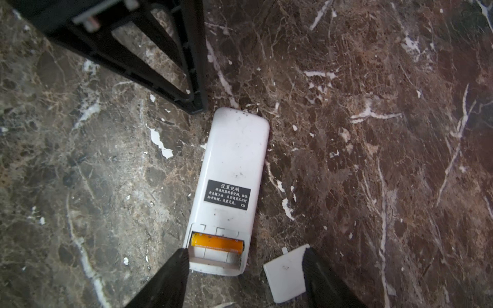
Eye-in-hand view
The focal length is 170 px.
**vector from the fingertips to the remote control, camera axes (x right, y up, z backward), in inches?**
(-0.3, 1.8, -2.2)

